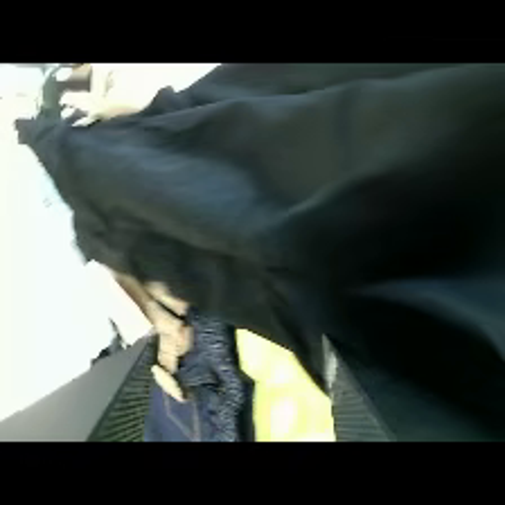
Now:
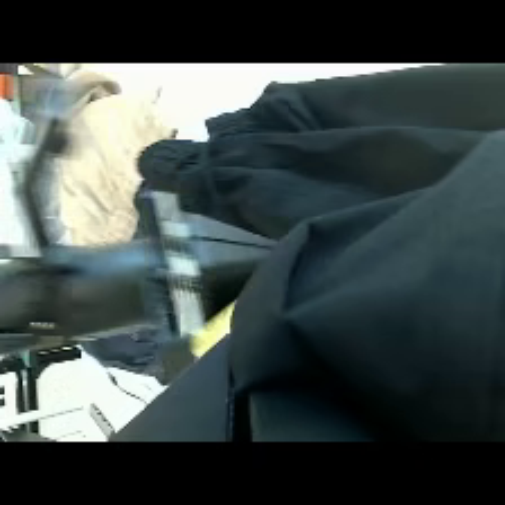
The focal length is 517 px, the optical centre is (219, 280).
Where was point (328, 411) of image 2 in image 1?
on the gripper
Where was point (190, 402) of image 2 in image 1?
on the gripper
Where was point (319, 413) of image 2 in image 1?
on the gripper
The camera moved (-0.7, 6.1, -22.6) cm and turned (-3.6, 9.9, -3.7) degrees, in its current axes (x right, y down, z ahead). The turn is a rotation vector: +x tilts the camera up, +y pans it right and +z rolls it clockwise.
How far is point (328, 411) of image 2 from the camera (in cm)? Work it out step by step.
In image 1: it moves with the camera, so can't triangulate
Depth by eye ≈ 11.0 cm
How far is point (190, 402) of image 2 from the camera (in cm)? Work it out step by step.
In image 1: it moves with the camera, so can't triangulate
Depth by eye ≈ 11.5 cm
